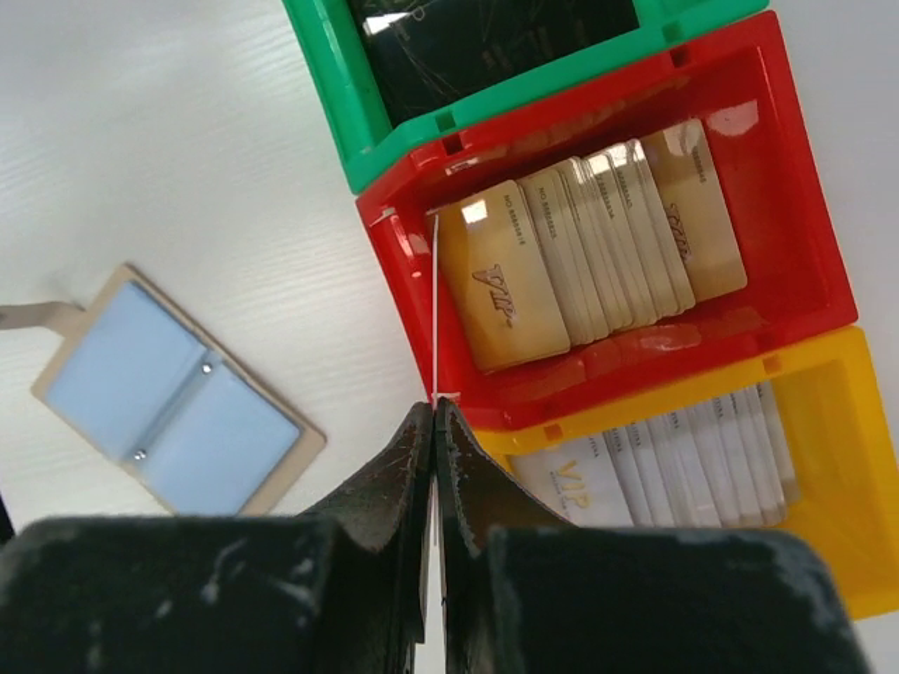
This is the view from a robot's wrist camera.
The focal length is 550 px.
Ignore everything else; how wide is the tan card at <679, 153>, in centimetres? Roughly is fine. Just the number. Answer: 3
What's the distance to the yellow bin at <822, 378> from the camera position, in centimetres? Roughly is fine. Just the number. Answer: 22
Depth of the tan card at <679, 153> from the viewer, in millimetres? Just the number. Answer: 262
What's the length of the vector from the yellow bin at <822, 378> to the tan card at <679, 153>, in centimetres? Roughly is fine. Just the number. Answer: 12
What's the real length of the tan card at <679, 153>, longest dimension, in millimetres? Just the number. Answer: 85
